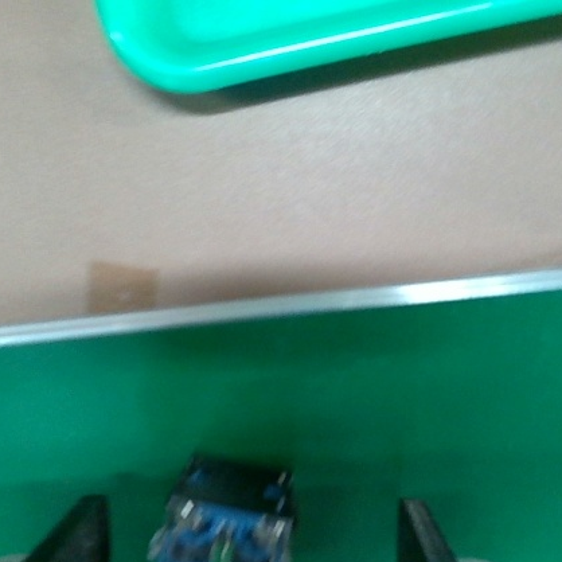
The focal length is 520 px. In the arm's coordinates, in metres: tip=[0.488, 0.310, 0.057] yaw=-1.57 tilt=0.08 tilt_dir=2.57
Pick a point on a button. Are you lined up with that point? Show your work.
Button: at (219, 554)
Where the gripper would land: (258, 514)
Gap right in the picture ~ -0.007 m
Gap up in the picture ~ 0.005 m (measured parallel to the ground, though from here the point appears below the landing spot)
Picture right, in the arm's axes = (cos(yaw), sin(yaw)) = (cos(-1.57), sin(-1.57)) = (0.001, -1.000)
Picture up, in the arm's axes = (-sin(yaw), cos(yaw)) = (1.000, 0.001)
Move = gap right * picture right + gap up * picture up = -0.007 * (0.001, -1.000) + 0.005 * (1.000, 0.001) = (0.005, 0.007) m
New position = tip + move = (0.488, 0.310) + (0.005, 0.007) = (0.493, 0.317) m
Length of the move = sqrt(0.005**2 + 0.007**2) = 0.009 m
Lined up (within 0.02 m)? 0.009 < 0.02, so yes
